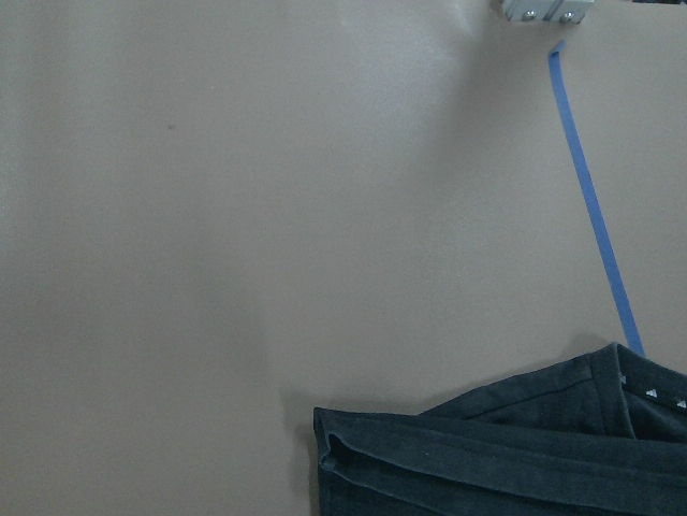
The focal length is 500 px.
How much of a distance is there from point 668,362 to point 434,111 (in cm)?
22.3

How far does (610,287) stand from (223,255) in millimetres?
247

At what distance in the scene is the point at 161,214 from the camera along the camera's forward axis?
29.1cm

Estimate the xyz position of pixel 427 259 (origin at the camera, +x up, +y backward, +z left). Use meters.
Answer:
(0.001, -0.310, -0.052)

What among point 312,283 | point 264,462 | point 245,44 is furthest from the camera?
point 245,44

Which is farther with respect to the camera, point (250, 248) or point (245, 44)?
point (245, 44)

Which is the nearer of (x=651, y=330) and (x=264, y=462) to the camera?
(x=264, y=462)

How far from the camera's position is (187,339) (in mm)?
271

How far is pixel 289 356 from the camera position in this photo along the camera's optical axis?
27.8 cm

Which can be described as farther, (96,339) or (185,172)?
(185,172)

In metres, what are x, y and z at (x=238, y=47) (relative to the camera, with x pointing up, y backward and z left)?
(0.143, -0.336, 0.071)

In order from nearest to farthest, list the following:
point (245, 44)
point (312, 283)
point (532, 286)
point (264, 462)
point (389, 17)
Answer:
point (264, 462) < point (312, 283) < point (532, 286) < point (245, 44) < point (389, 17)

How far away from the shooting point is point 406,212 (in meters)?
0.318

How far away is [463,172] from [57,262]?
0.252m

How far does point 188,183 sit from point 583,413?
0.877ft

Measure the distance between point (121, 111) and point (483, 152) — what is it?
0.774 feet

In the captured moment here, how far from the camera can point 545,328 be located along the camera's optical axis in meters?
0.309

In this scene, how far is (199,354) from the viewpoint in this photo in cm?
27.0

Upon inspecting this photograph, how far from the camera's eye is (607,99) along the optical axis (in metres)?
0.375

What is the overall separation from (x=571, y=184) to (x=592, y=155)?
0.032 metres

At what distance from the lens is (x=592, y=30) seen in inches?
15.57

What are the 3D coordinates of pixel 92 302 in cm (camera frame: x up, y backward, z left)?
(-2.2, -26.9, 13.6)

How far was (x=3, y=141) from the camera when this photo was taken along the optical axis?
11.42 inches
